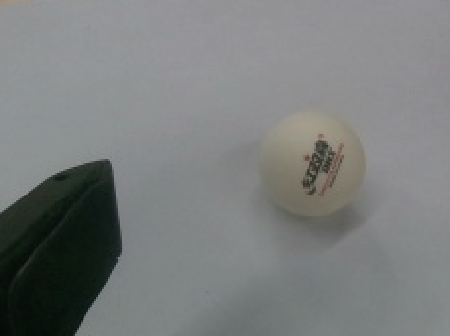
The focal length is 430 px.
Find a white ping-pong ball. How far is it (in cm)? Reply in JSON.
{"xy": [311, 162], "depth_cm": 14.3}
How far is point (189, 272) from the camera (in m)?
0.15
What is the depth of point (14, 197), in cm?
16.2
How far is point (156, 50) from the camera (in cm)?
23.8
